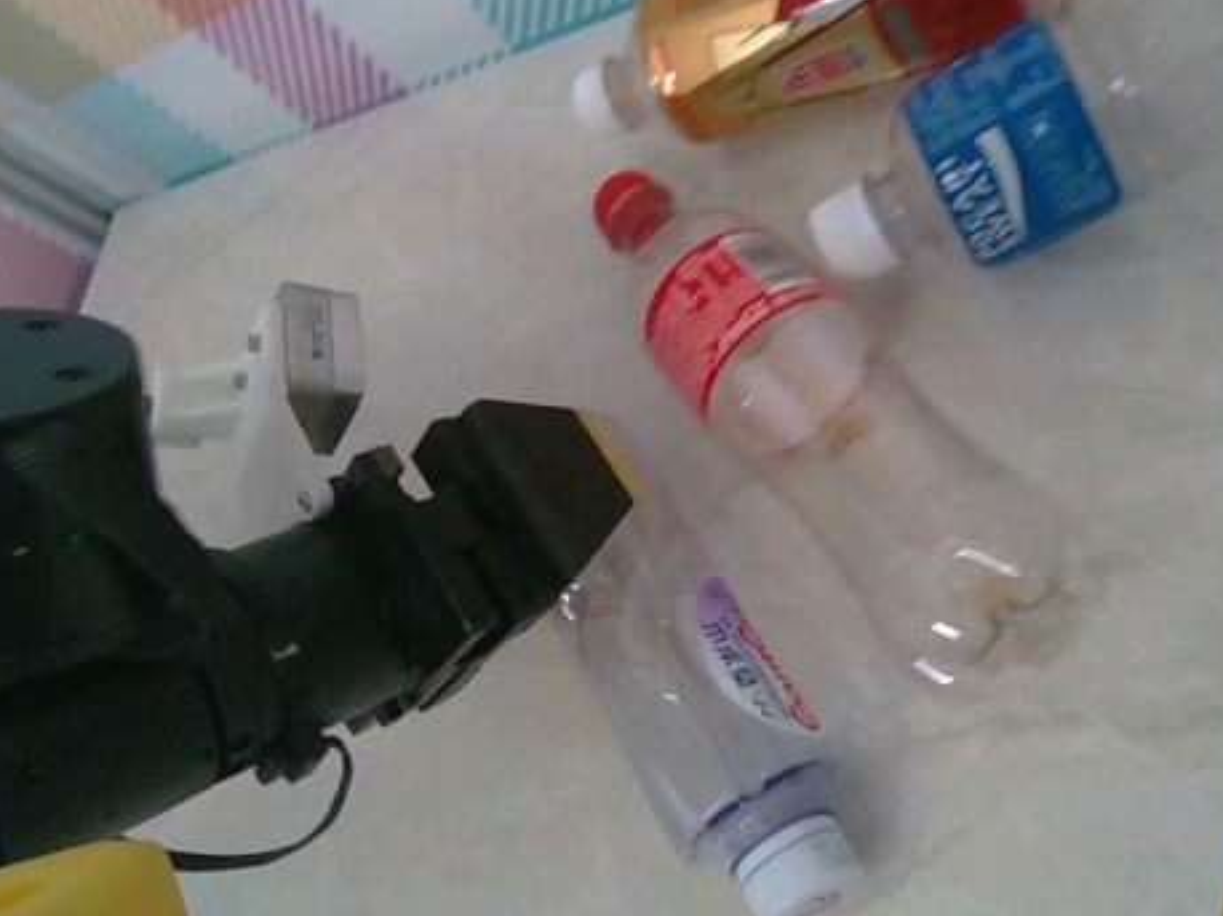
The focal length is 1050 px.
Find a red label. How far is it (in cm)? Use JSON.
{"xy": [741, 279], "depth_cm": 33.2}
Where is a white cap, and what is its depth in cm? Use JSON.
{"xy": [799, 871], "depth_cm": 28.3}
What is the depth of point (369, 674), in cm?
27.7
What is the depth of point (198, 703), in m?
0.24
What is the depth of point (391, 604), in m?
0.28
